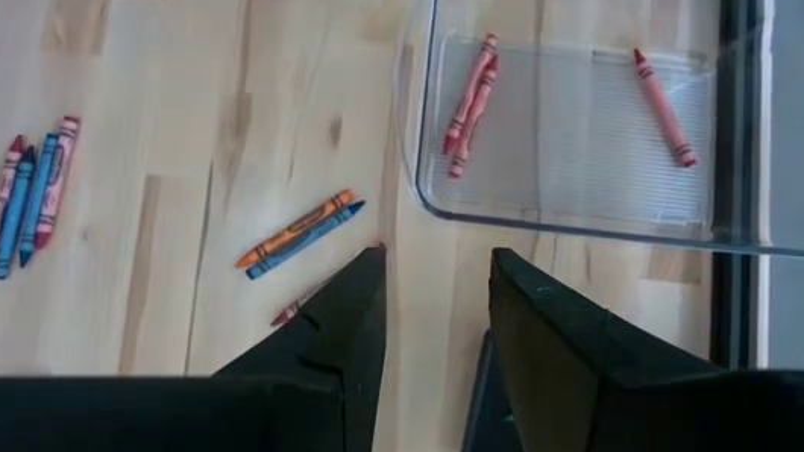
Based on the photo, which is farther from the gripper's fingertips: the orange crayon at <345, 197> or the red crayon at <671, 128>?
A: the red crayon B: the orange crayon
A: the red crayon
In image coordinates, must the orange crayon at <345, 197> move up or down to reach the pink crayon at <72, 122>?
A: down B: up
B: up
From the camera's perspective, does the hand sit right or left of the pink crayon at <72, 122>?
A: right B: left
A: right
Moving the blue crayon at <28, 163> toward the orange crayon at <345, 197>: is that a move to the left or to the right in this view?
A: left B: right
B: right
